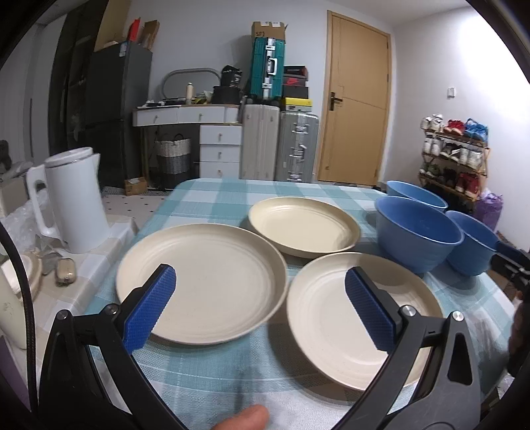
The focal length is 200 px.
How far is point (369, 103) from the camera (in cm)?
248.6
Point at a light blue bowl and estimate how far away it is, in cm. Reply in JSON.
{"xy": [418, 236], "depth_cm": 22.4}
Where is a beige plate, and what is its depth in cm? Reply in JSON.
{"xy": [231, 274], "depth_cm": 26.7}
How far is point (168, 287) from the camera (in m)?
0.096
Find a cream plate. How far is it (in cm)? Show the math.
Position in the image: (304, 227)
Endpoints: (248, 214), (357, 240)
Size in the image = √((357 − 248)² + (240 − 214)²) = 112 px
Real size ≈ 21.7 cm
Distance from the camera = focal length × real size / size in the image = 200 × 21.7 / 112 = 38.8 cm
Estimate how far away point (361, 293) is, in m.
0.086
